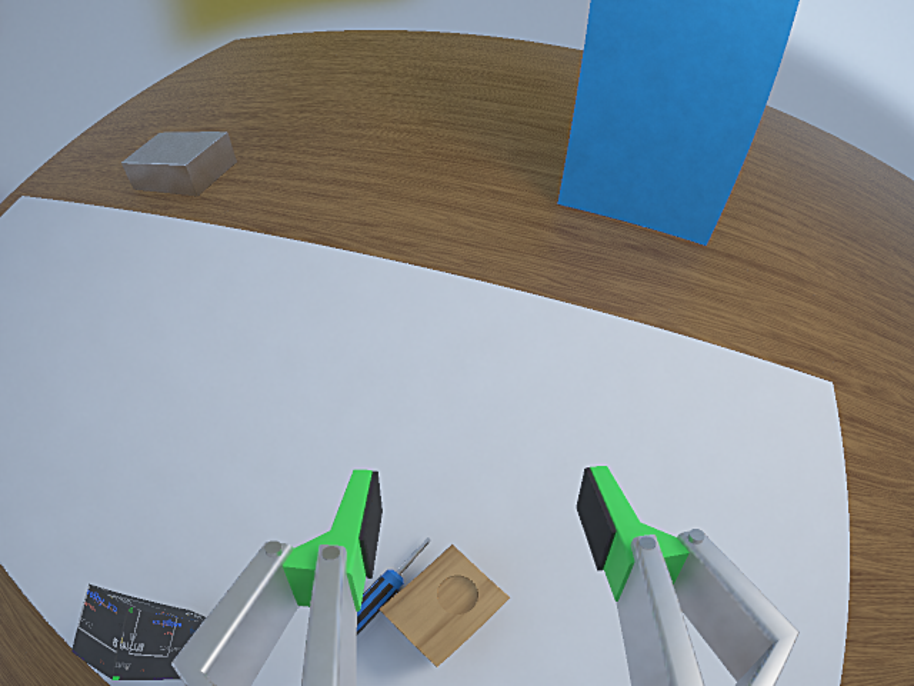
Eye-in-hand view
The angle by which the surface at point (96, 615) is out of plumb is 90°.
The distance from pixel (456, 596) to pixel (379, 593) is 2.7 inches.
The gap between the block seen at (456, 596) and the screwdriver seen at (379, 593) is 0.2 inches.
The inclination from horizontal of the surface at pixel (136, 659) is 90°.
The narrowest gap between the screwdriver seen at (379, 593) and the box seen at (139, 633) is 3.9 inches.
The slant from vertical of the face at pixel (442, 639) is 90°.
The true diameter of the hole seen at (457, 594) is 1.1 inches.
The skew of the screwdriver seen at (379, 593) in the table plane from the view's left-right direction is 52°.
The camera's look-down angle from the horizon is 53°.
